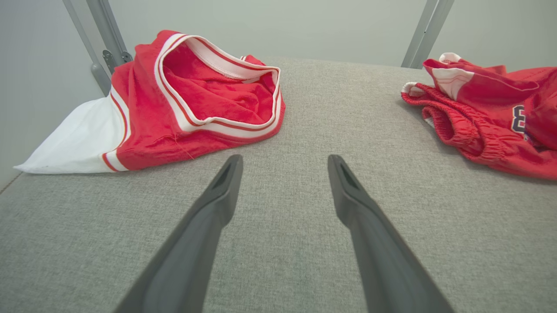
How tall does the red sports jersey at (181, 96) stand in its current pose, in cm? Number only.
7.1
